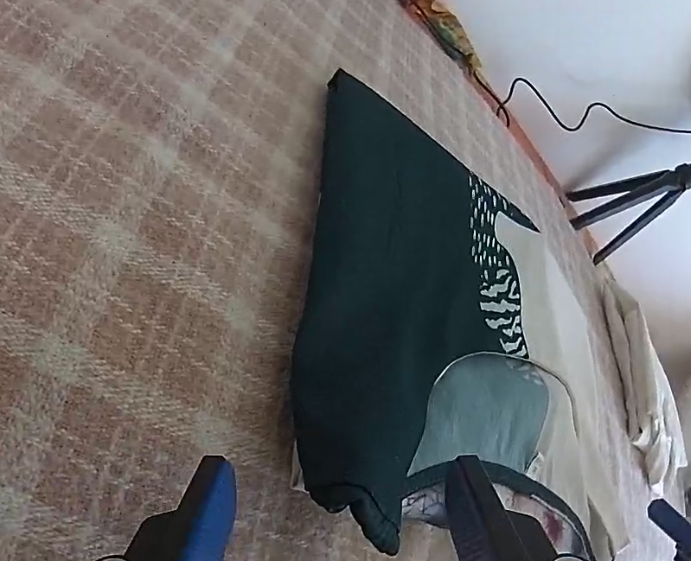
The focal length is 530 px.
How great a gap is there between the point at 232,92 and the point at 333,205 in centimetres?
6.3

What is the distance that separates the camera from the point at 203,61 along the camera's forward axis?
0.199 meters

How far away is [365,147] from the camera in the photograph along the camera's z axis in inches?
9.76

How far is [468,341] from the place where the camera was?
0.234 metres

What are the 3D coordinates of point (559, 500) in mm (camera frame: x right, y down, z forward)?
(111, 112, 242)

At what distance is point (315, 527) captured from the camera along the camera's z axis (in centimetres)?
15.0

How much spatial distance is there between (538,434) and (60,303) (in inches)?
8.34

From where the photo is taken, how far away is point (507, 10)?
498 millimetres

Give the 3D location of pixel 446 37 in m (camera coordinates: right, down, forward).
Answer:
(0.099, -0.242, 0.483)

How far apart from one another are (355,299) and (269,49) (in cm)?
13.4

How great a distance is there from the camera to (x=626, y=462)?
1.483 feet

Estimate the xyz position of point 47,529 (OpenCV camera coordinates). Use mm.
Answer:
(-66, 53, 95)

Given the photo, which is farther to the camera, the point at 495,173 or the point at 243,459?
the point at 495,173

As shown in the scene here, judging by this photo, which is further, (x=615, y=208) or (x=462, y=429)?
(x=615, y=208)

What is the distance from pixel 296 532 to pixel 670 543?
68.2 cm

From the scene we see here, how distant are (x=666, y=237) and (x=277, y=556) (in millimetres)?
805

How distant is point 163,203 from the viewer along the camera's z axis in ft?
0.515

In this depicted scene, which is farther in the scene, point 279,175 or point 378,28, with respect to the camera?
point 378,28

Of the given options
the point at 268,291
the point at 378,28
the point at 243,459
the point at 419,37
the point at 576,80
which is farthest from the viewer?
the point at 576,80

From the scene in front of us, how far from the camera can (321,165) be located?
22.8cm

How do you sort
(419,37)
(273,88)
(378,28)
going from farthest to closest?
(419,37), (378,28), (273,88)

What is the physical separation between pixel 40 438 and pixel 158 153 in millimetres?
97

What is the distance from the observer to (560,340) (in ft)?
0.989
